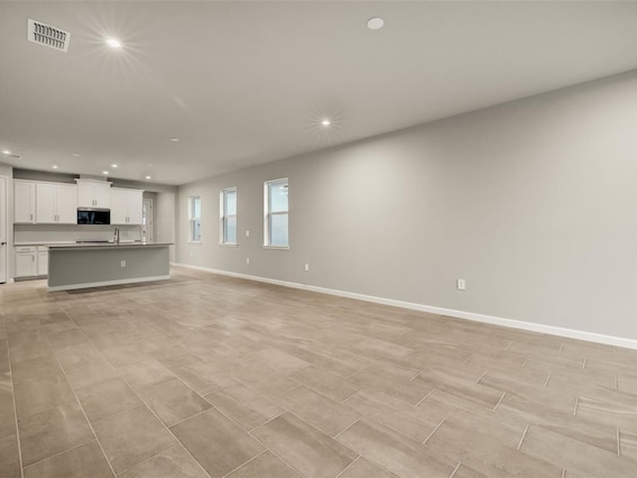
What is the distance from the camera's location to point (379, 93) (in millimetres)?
3250

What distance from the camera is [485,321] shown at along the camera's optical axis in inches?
138

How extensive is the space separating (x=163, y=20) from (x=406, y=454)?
3201mm

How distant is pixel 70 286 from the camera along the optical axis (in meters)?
5.93

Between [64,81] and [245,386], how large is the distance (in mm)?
3538

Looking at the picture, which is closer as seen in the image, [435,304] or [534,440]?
[534,440]

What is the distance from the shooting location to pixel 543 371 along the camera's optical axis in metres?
2.24

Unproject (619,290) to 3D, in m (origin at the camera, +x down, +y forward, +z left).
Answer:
(0.50, 2.69, -2.94)

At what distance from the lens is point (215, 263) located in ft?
27.3

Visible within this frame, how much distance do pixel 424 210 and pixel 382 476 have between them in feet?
11.1

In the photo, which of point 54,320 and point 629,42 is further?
point 54,320

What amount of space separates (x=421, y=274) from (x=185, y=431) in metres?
3.35

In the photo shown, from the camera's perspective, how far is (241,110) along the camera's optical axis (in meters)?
3.82

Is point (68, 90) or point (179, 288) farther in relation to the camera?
point (179, 288)

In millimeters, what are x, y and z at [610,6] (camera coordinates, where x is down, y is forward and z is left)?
(-1619, 1921, -2033)

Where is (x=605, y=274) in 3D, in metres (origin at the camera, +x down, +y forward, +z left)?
(0.35, 2.77, -2.87)

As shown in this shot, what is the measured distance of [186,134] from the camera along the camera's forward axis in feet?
15.6

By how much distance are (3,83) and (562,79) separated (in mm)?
5715

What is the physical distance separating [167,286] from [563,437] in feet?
20.9

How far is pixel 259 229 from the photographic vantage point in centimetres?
683

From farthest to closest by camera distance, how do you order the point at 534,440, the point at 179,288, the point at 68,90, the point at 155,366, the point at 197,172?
the point at 197,172, the point at 179,288, the point at 68,90, the point at 155,366, the point at 534,440

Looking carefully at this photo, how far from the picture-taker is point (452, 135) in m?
3.79

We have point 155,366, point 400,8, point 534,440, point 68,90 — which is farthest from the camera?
point 68,90
